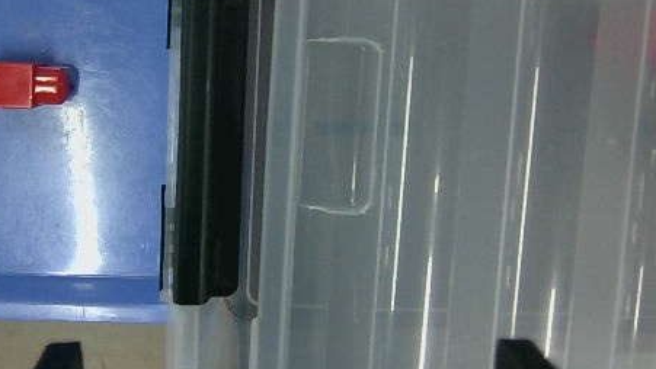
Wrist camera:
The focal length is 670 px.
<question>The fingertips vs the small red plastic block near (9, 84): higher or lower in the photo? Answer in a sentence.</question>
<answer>In the photo, the fingertips appear lower than the small red plastic block near (9, 84).</answer>
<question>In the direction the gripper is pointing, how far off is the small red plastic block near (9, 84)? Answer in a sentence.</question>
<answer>The remaining forward travel before the fingers are even with the small red plastic block near (9, 84) is 11.8 inches.</answer>
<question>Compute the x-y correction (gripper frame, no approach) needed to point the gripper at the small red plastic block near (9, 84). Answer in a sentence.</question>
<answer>In gripper coordinates, pointing the fingers straight at the small red plastic block near (9, 84) calls for a shift of 6.6 inches left and 1.6 inches up.</answer>
